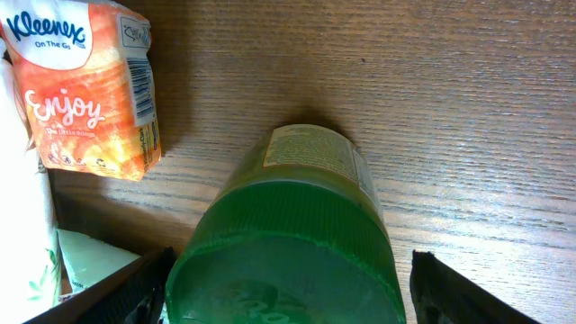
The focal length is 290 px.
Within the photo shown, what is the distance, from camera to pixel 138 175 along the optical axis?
136mm

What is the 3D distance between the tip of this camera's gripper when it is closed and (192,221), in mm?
97

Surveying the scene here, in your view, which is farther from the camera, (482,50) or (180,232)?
(180,232)

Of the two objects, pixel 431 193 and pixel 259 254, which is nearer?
pixel 259 254

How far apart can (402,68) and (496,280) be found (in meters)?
0.131

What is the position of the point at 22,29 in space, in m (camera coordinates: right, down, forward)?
(-0.101, -0.051, 0.111)

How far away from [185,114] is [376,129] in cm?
9.4

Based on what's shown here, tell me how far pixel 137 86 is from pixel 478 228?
7.01 inches

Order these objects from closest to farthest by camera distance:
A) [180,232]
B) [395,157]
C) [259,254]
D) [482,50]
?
[259,254] < [482,50] < [395,157] < [180,232]

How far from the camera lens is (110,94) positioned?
0.120m

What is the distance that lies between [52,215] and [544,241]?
0.868ft

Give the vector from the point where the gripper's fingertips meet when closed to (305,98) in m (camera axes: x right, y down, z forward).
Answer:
(0.010, -0.064, 0.041)

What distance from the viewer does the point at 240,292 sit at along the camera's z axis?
0.073m

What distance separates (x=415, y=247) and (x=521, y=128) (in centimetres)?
7.8

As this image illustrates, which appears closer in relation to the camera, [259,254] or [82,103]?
[259,254]

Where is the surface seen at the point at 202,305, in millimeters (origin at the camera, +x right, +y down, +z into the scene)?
(-22, 39, 77)

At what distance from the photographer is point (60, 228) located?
191 millimetres

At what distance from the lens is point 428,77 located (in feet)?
0.411

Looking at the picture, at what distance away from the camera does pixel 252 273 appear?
70 mm

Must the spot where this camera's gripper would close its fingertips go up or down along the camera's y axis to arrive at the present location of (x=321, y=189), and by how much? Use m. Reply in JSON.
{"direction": "up", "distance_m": 0.027}

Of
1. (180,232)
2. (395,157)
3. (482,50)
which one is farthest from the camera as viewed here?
(180,232)

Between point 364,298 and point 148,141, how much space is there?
0.116m

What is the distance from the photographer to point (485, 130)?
13.1 centimetres

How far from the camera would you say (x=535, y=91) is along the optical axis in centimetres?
12.1

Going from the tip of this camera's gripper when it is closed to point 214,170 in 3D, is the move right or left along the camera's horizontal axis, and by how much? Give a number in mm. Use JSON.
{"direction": "left", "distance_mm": 38}

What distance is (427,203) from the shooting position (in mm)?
149

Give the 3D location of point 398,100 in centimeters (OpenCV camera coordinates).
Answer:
(5.1, -2.7, 13.1)
